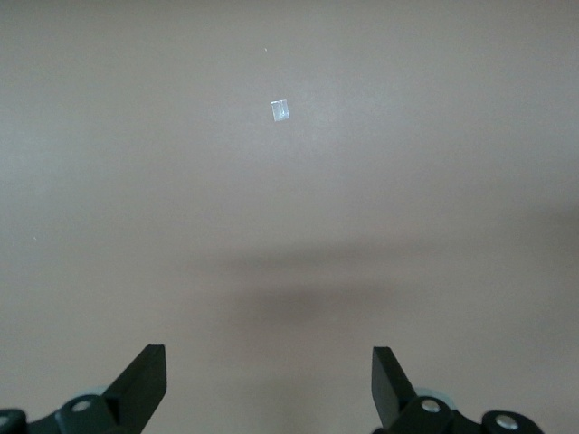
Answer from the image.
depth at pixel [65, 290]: 62.2 centimetres
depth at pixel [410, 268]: 57.1 centimetres
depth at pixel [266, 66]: 53.5 centimetres
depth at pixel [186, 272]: 60.0 centimetres
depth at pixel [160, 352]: 14.8 centimetres
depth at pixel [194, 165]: 56.8 centimetres
